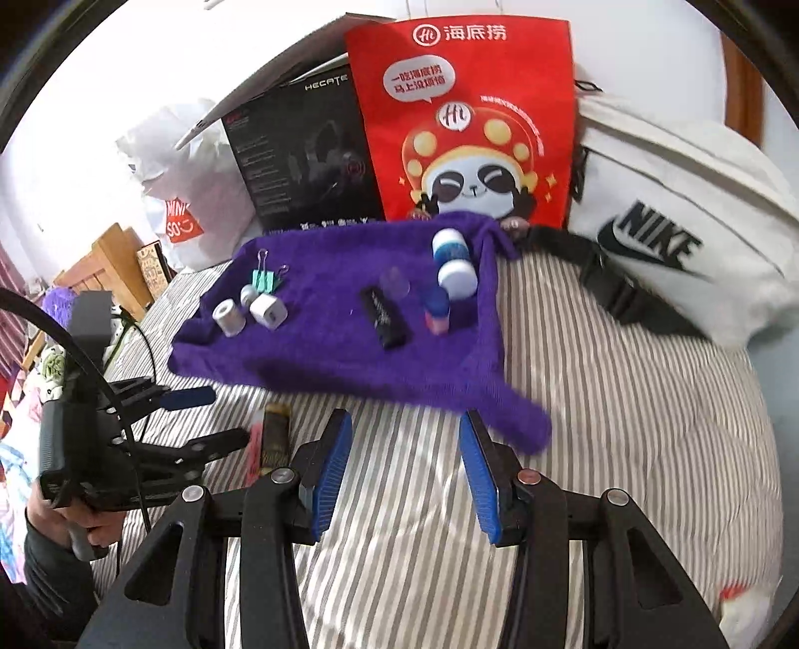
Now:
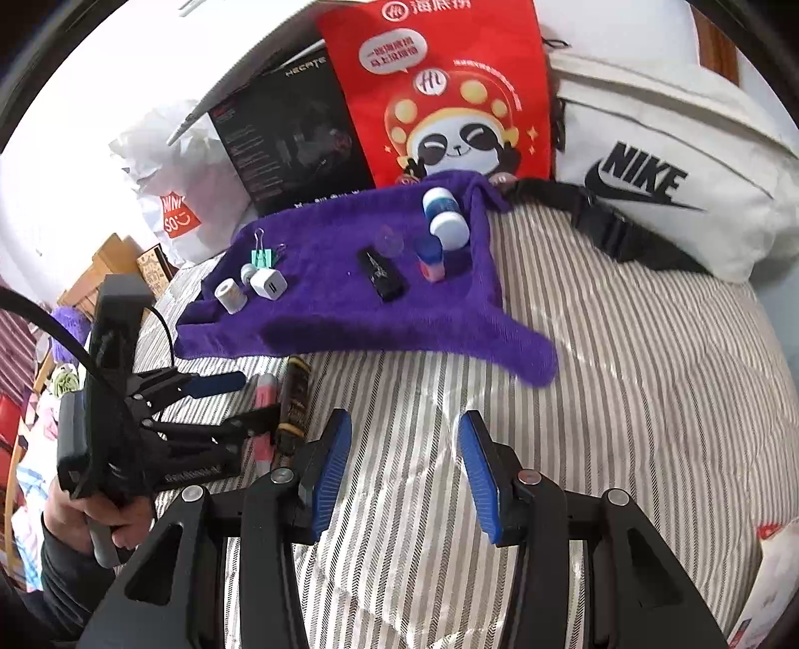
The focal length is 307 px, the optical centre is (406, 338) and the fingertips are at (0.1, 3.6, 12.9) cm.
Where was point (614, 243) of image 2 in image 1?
[620, 307]
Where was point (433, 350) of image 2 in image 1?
[431, 406]
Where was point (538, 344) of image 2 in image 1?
[534, 415]
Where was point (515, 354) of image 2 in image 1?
[511, 421]
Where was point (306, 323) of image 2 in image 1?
[305, 364]
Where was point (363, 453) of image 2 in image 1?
[356, 504]
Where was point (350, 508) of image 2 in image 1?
[341, 553]
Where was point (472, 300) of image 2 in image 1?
[474, 362]
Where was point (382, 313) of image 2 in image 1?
[383, 362]
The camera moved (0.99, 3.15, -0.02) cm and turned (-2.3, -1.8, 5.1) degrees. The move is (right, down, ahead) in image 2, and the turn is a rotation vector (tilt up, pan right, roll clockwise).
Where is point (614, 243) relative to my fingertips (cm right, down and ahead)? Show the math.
Match in image 1: (620, 307)
Lens distortion: too large to triangulate
Depth: about 22.5 cm
Right of the camera: about 19.2 cm
Down from the camera: about -8.7 cm
Offset = (right, down, depth) - fingertips = (19.2, -8.7, 22.5) - (0.1, 3.6, 12.9) = (19.1, -12.3, 9.6) cm
Is that point where the fingertips would close? no
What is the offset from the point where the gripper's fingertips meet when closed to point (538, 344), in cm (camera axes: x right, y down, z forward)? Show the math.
Match in image 1: (534, 415)
Lens distortion: too large to triangulate
Depth: about 17.9 cm
Right of the camera: about 8.2 cm
Down from the camera: about 0.4 cm
Offset = (right, down, depth) - fingertips = (8.2, 0.4, 17.9) - (0.1, 3.6, 12.9) = (8.1, -3.2, 5.0) cm
Is that point where the fingertips would close? no
